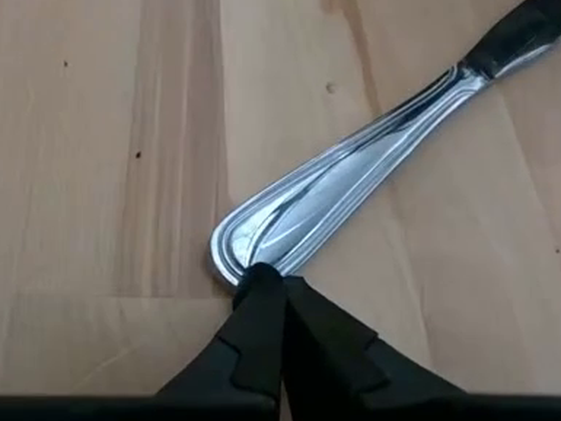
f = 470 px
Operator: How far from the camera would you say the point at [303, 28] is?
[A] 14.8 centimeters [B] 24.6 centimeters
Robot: A
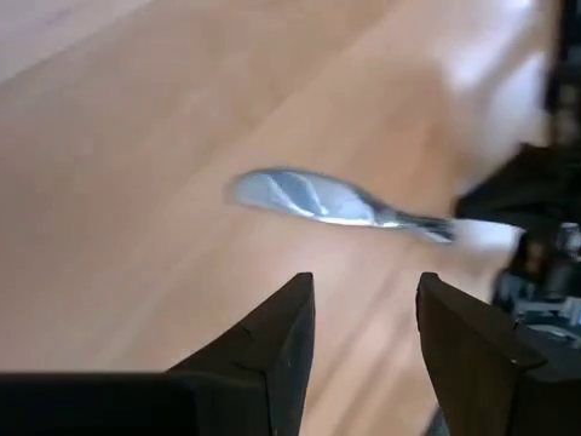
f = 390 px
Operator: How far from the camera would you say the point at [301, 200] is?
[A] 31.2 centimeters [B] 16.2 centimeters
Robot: B
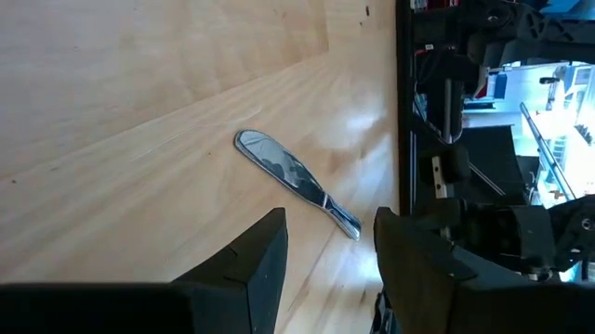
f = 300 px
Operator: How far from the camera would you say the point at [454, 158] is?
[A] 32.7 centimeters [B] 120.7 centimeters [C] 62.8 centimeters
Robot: A
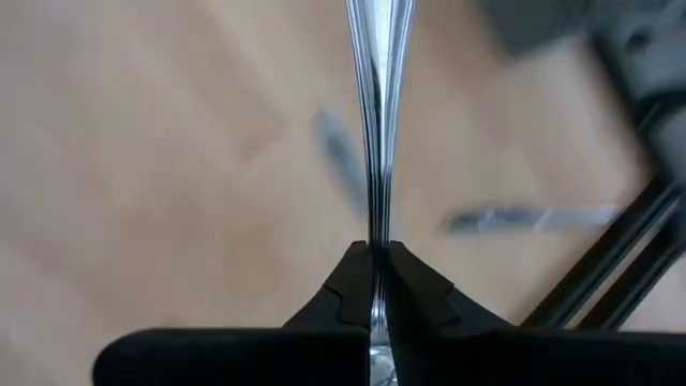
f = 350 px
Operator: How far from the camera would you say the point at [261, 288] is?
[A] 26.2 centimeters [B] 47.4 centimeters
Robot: A
